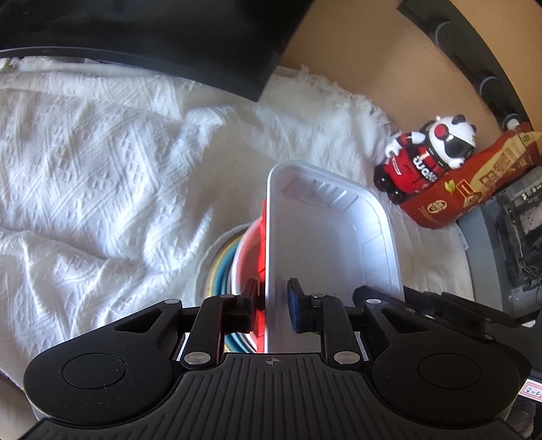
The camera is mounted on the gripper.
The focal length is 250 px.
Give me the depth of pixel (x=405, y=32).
About 29 centimeters from the camera.

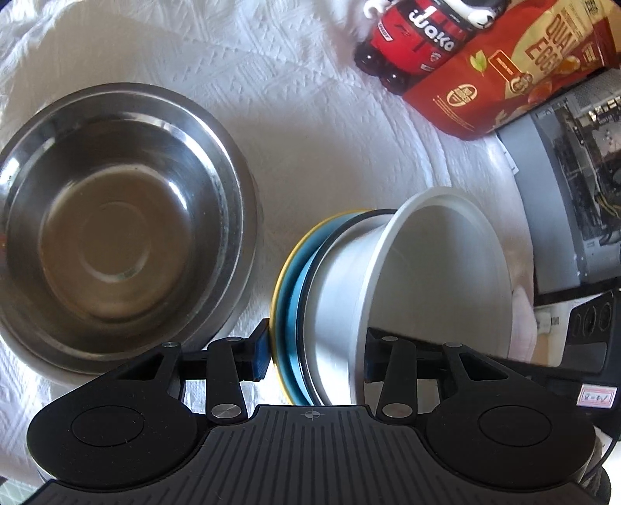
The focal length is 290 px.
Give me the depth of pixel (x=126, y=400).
About 6 centimeters from the camera.

